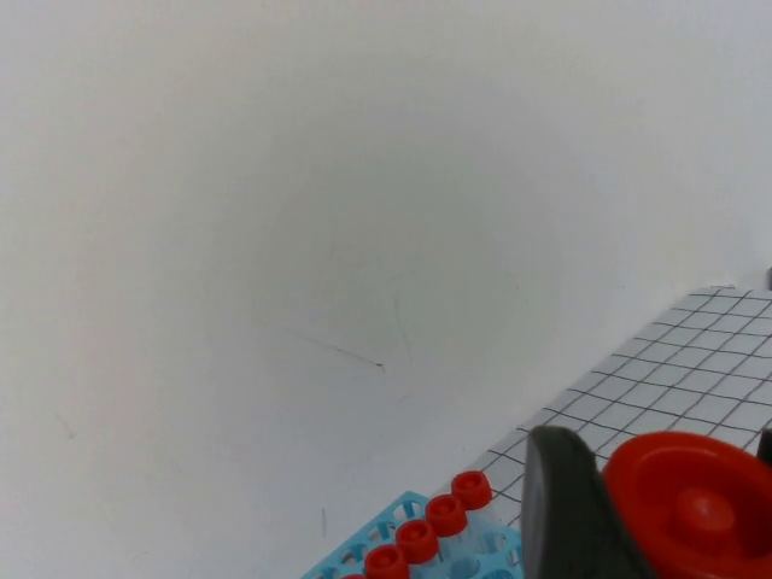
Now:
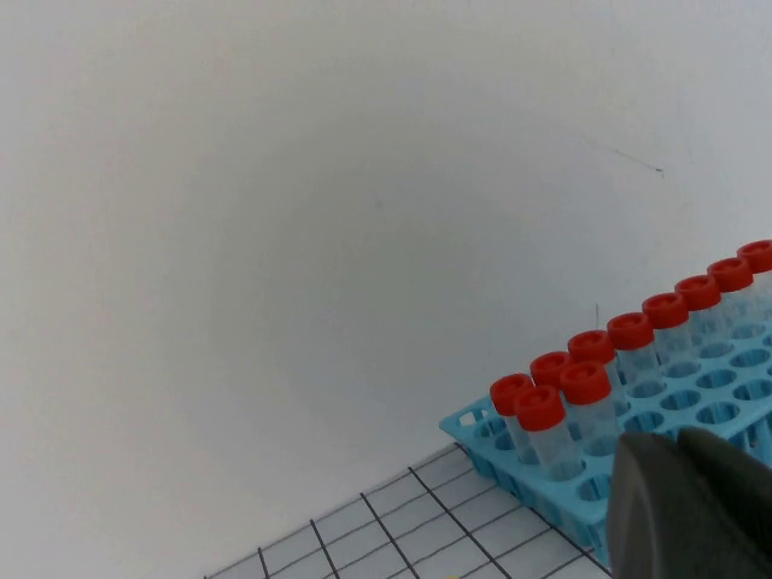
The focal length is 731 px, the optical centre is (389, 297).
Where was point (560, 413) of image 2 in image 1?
out of view
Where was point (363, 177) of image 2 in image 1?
[47, 402]
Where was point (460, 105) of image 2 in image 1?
[172, 313]
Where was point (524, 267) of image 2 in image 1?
[244, 479]
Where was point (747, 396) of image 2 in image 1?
out of view
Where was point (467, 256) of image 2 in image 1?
[178, 476]
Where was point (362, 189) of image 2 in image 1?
[45, 416]
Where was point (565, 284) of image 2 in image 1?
[288, 491]
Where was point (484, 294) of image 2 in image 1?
[197, 516]
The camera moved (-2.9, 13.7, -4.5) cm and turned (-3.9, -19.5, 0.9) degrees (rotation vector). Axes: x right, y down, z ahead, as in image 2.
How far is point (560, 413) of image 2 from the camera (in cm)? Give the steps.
Match in image 1: out of view, so can't triangulate
Depth ≈ 45.5 cm
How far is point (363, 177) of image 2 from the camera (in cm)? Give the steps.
Match in image 1: (47, 402)
Lens distortion: small
With the camera's turn undone = (47, 402) rotated by (3.9, 19.5, -0.9) degrees = (320, 347)
Parallax in y = 347 - 177 = 170 px
Pixels from centre = 347 - 297 = 50 px
Depth = (focal length × move down - pixels from centre × move ahead) / parallax = (731 × 13.7 - 50 × (-4.5)) / 170 = (10014.7 - (-225)) / 170 = 10239.7 / 170 = 60.2 cm
